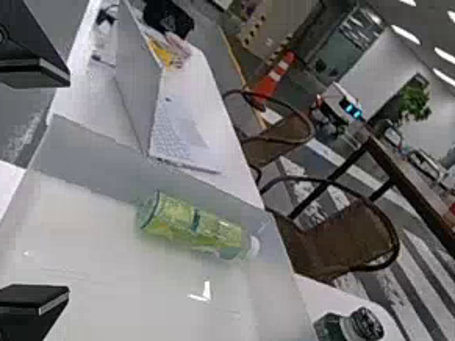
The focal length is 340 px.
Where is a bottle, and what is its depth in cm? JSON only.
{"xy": [169, 219], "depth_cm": 42.0}
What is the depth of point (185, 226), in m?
0.431
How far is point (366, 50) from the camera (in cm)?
859.5
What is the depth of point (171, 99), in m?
1.110
